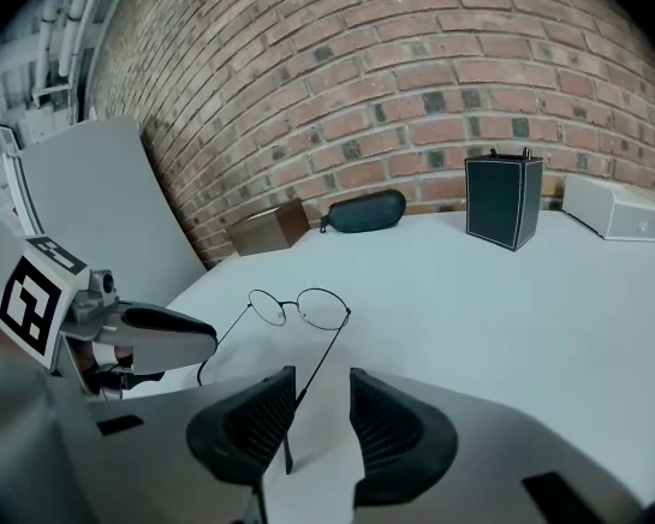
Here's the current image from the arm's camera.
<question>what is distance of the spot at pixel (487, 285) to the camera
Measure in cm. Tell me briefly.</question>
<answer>Close to 16.3 centimeters.</answer>
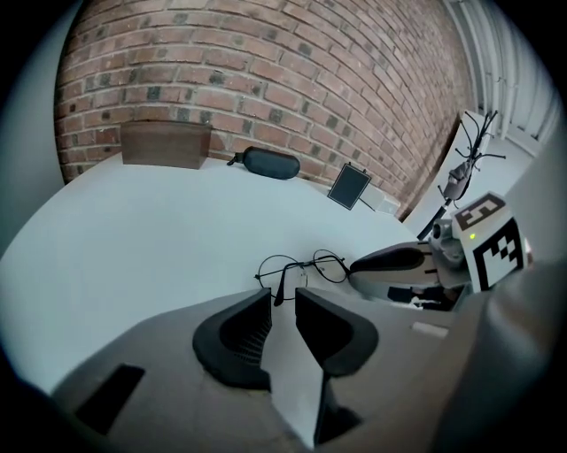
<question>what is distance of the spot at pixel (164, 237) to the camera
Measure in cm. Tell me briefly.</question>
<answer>Close to 12.3 centimeters.</answer>
